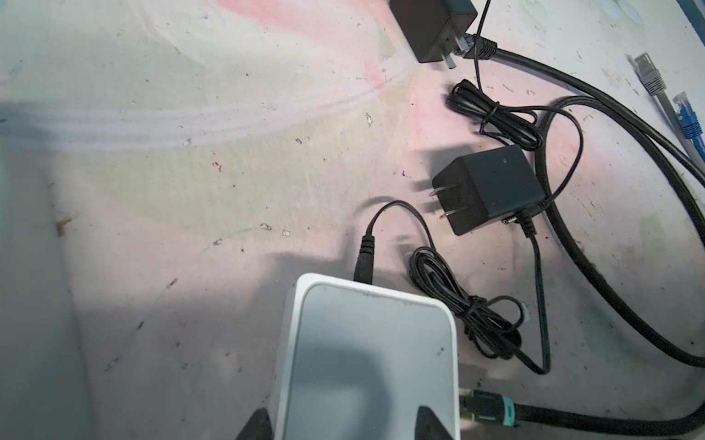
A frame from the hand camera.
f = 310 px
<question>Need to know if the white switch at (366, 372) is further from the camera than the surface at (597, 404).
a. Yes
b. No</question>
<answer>b</answer>
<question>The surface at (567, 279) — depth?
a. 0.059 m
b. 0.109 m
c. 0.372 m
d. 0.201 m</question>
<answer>d</answer>
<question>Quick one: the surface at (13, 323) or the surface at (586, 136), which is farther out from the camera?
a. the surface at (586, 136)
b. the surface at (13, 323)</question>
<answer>a</answer>
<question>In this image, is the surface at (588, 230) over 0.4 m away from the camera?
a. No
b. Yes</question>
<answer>a</answer>
